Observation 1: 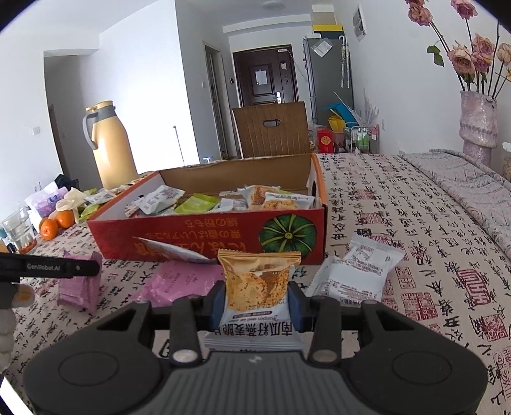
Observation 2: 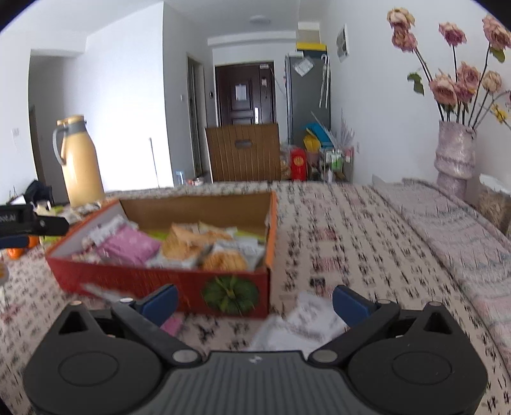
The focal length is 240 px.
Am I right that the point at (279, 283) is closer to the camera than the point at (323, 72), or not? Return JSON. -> {"answer": true}
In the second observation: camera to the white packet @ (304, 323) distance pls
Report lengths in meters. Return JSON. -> {"answer_m": 0.215}
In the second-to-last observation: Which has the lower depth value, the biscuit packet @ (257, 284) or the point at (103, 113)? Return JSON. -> {"answer": "biscuit packet @ (257, 284)"}
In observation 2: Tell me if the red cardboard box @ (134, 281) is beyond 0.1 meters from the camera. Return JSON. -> {"answer": true}
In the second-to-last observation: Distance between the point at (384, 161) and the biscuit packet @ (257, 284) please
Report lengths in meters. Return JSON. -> {"answer_m": 0.612}
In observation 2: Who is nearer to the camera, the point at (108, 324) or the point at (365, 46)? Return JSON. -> {"answer": "point at (108, 324)"}
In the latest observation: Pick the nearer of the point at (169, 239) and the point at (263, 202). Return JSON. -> {"answer": "point at (169, 239)"}
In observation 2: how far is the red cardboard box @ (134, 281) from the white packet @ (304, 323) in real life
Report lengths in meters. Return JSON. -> {"answer_m": 0.181}
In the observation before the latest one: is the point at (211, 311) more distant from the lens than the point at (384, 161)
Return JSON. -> {"answer": false}
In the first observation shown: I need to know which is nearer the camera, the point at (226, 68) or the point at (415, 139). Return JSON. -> {"answer": "point at (415, 139)"}
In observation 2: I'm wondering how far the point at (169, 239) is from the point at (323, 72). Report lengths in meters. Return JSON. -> {"answer_m": 3.056}
